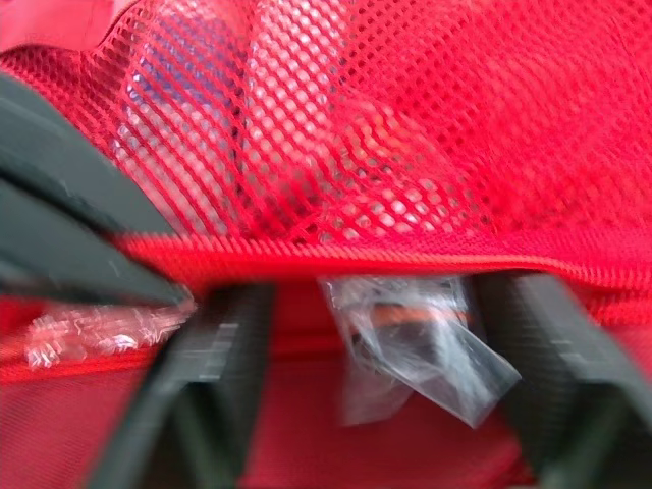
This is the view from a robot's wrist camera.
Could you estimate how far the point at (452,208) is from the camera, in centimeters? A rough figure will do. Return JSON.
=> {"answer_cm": 9}
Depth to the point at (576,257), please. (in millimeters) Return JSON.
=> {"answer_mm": 82}
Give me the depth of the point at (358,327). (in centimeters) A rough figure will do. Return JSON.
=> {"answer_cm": 8}
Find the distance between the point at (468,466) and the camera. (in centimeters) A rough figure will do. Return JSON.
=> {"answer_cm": 8}
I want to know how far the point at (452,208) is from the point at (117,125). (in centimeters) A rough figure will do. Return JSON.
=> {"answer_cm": 9}
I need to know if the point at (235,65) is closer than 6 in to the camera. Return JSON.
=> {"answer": true}
